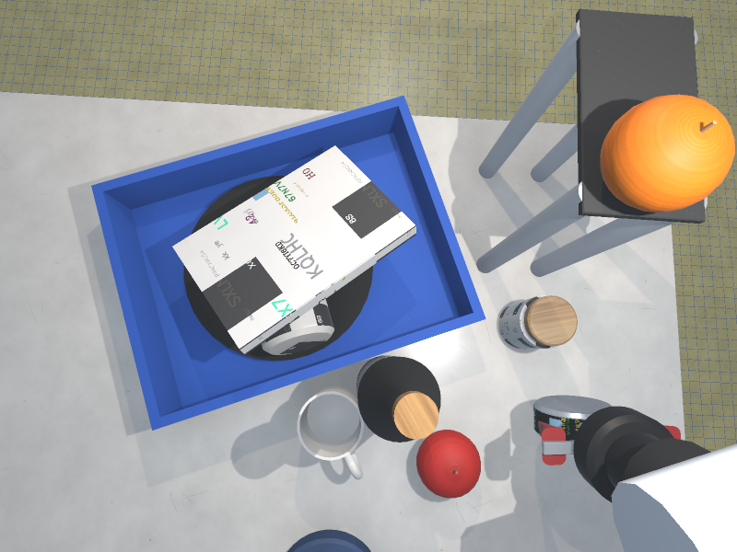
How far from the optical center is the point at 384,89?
1.334m

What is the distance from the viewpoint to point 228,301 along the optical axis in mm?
500

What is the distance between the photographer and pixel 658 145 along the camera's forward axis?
0.935 feet

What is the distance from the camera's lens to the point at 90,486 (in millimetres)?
576

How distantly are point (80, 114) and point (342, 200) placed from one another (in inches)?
16.21

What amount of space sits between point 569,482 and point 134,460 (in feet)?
1.807

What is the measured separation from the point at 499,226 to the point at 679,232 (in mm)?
940

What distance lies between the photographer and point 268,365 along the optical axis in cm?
60.3

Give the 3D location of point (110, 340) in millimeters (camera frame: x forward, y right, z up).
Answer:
(605, -336, -84)

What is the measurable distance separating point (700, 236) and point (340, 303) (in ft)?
3.893

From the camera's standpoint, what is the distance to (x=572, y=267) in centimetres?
64.1

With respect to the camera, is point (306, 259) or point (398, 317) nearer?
point (306, 259)

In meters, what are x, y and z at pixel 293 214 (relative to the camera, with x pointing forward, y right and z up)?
(0.546, -0.088, 0.072)

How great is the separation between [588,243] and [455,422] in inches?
10.99

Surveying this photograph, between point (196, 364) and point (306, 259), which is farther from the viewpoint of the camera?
point (196, 364)

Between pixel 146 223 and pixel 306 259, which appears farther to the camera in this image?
pixel 146 223

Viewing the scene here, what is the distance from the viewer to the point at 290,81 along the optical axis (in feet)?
4.359

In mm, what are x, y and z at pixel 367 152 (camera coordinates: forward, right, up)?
(655, -2, 175)

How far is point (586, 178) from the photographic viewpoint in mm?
349

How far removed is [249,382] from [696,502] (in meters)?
0.479

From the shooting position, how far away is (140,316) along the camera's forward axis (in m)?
0.554
